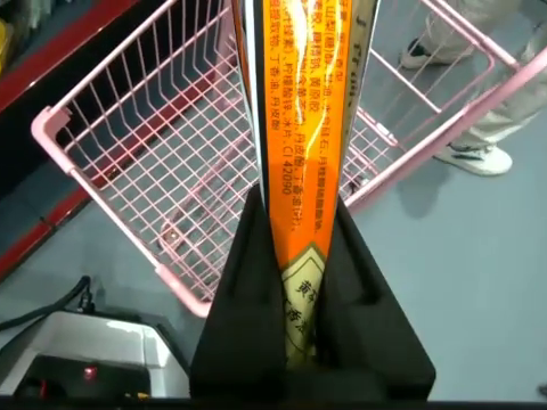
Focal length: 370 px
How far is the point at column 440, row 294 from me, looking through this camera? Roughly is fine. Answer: Estimated at 123cm.
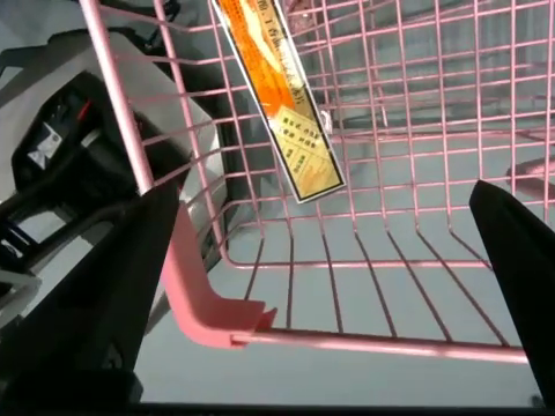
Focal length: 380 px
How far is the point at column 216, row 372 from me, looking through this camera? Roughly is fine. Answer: Estimated at 126cm.
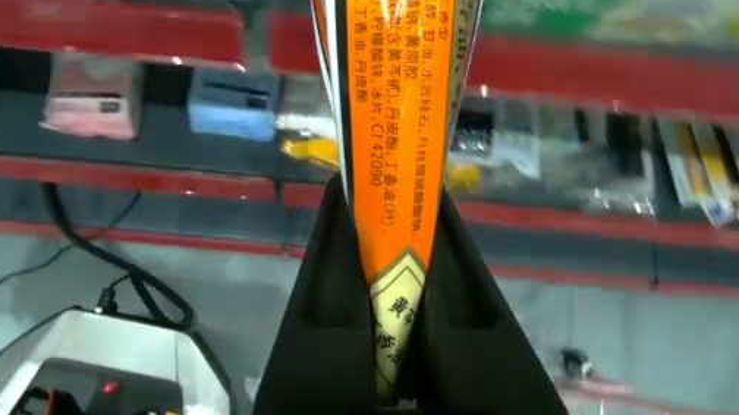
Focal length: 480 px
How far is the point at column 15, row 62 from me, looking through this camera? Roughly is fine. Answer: Estimated at 68cm.
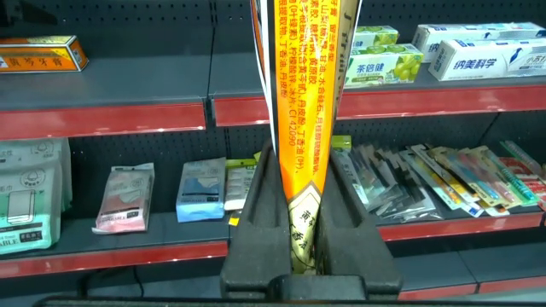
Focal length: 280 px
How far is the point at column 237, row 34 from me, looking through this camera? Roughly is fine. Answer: Estimated at 59cm.
